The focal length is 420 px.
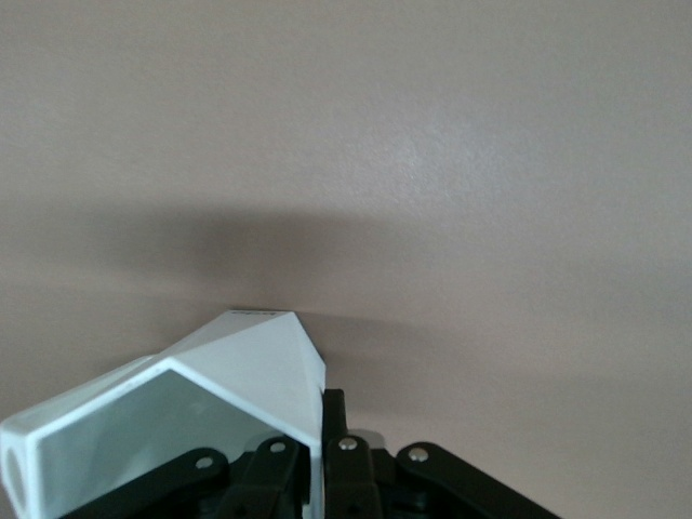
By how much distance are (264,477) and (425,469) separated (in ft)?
0.13

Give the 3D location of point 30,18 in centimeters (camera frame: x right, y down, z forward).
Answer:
(-13.7, -10.4, 17.9)

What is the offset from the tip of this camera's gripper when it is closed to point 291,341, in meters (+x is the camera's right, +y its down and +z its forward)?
(-0.012, -0.028, 0.005)

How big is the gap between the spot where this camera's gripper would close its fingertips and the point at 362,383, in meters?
0.04

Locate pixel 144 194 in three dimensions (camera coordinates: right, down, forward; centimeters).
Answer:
(-9.3, -3.1, 19.0)

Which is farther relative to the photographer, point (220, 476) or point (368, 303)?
point (368, 303)

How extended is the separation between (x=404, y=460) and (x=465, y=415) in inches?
4.26

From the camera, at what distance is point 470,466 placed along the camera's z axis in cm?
10.5

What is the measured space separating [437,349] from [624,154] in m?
0.12

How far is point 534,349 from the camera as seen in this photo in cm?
20.0

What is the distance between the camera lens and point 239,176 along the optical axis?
0.621 feet

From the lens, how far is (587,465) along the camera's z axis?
0.684 feet

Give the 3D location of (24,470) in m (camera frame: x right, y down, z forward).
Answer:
(-0.098, 0.063, 0.125)

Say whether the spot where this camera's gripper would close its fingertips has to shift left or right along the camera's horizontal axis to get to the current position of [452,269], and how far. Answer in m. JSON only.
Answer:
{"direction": "right", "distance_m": 0.059}

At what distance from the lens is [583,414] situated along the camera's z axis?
205mm

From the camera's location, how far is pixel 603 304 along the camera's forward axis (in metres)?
0.20

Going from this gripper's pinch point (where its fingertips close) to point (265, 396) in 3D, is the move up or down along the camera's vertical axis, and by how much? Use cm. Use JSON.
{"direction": "up", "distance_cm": 1.8}

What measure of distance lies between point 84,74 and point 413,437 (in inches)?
8.95

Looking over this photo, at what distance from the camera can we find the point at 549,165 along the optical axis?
188mm

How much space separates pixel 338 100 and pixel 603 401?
0.629ft

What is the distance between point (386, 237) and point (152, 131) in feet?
0.38

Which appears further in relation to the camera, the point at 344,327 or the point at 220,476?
the point at 344,327

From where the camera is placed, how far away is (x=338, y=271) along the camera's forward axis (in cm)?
19.6

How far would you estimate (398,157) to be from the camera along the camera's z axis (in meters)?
0.19
